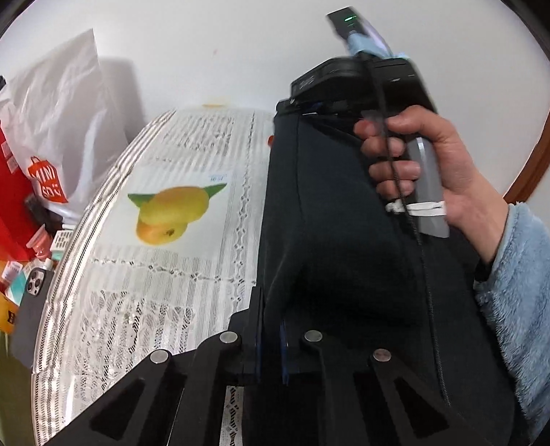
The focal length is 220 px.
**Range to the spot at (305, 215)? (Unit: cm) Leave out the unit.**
14.2

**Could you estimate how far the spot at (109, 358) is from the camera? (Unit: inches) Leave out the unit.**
3.1

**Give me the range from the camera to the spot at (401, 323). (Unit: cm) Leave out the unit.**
11.2

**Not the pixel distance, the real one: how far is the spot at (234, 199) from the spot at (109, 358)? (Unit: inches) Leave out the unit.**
5.5

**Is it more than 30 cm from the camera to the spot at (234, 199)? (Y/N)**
N

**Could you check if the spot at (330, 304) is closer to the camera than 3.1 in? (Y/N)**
N

